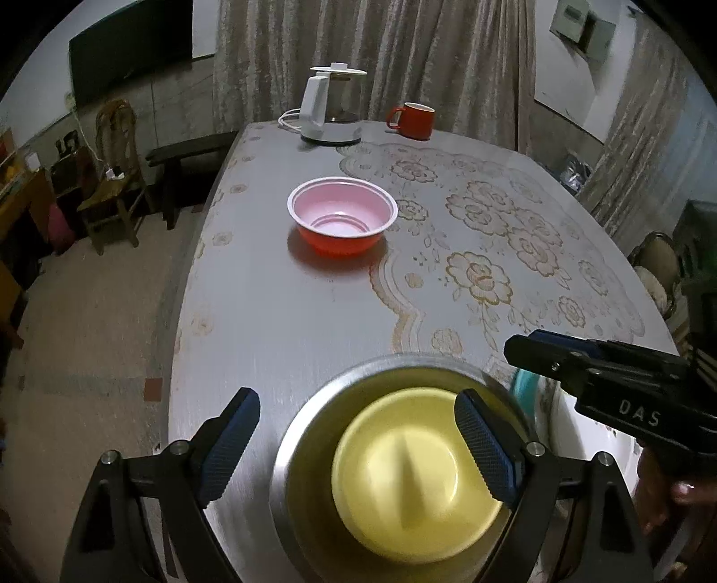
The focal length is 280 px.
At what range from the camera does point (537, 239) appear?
39.7 cm

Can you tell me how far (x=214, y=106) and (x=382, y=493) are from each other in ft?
6.514

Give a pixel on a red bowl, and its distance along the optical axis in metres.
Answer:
[342, 223], 0.333 metres

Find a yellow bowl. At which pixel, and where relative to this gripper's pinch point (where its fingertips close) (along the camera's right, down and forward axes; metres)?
[416,476], offset (0.045, 0.085, 0.044)

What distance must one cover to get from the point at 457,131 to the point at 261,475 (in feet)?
6.838

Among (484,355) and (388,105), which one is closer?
(484,355)

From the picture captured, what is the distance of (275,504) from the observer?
116mm

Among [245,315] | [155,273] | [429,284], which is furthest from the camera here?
[155,273]

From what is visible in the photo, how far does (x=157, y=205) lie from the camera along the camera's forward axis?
5.160 feet

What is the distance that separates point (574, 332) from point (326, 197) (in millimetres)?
370

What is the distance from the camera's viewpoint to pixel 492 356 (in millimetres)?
248

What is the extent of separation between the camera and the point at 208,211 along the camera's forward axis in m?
0.327

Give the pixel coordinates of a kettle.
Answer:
(330, 111)

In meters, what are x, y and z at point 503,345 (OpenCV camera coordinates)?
(0.153, 0.033, 0.257)

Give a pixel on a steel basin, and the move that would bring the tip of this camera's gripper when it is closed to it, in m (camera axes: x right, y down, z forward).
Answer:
(304, 485), offset (-0.029, 0.063, 0.002)

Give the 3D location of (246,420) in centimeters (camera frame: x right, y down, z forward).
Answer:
(-4.4, 4.3, 9.9)

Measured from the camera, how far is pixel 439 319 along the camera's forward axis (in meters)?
0.266

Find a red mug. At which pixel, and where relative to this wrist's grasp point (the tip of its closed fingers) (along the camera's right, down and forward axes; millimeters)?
[414,121], offset (143, -507, 417)

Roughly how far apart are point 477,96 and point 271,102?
1339mm

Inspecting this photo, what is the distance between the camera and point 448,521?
149 mm

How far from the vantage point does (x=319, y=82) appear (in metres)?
0.355

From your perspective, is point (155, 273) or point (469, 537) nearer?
point (469, 537)
